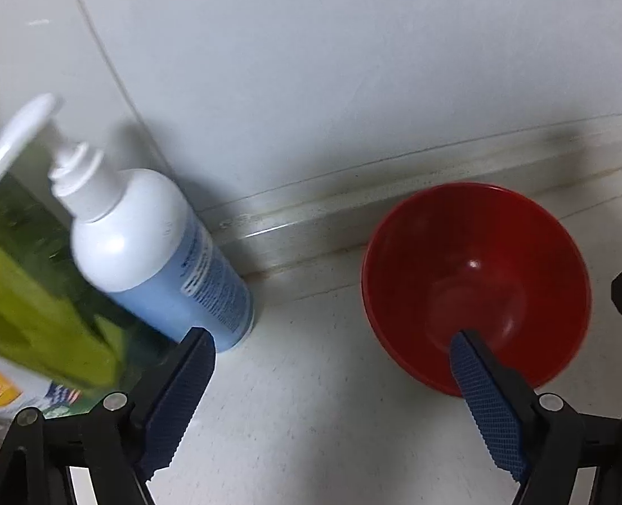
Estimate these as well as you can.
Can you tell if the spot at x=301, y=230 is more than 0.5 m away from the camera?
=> no
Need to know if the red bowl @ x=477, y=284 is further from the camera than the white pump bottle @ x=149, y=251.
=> yes
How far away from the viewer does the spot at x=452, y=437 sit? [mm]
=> 162 mm
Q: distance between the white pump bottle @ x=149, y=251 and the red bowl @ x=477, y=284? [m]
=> 0.181 m
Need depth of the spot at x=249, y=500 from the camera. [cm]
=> 16.2 cm
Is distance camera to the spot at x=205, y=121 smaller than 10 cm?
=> no
